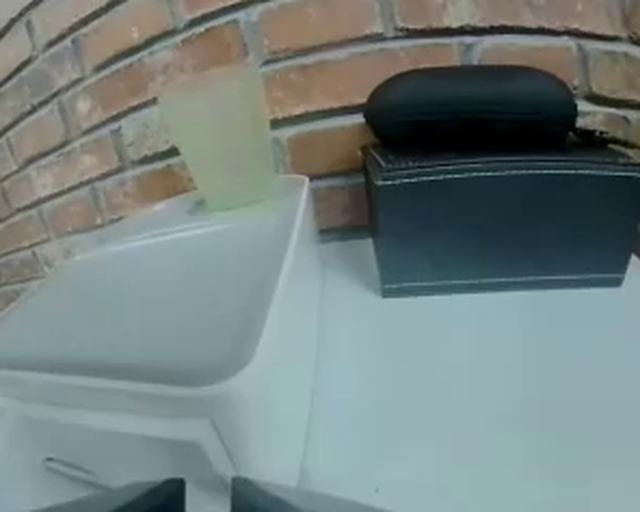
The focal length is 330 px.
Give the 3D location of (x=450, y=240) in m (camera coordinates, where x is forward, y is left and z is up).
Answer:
(0.236, -0.090, 0.012)

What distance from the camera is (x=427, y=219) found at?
0.756 ft

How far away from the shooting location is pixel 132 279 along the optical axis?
0.162 m

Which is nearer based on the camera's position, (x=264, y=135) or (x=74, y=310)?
(x=74, y=310)

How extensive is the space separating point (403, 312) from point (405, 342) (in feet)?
0.108

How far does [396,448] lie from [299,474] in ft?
0.163

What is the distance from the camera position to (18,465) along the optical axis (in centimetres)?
12.1

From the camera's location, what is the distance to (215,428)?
85mm

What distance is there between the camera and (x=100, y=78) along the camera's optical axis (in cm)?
29.6

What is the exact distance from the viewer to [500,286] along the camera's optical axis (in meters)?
0.250

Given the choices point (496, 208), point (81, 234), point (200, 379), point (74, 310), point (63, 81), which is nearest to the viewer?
point (200, 379)

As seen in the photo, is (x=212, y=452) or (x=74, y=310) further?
(x=74, y=310)

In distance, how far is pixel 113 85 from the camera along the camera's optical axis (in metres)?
0.301

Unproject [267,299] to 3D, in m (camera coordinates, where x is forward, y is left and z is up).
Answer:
(0.124, 0.020, -0.016)

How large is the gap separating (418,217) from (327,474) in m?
0.168

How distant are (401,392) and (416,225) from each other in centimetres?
11.0

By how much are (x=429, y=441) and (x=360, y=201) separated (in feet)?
0.818

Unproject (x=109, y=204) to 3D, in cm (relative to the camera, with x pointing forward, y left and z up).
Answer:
(36.2, 26.1, 7.8)

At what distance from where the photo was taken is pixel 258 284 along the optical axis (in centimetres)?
13.6

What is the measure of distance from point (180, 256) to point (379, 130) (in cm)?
18.6

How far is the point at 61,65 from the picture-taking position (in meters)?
0.286

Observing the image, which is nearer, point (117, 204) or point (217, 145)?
point (217, 145)

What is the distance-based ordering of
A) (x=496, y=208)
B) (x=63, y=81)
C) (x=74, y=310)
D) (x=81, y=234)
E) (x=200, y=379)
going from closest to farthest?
(x=200, y=379)
(x=74, y=310)
(x=496, y=208)
(x=63, y=81)
(x=81, y=234)
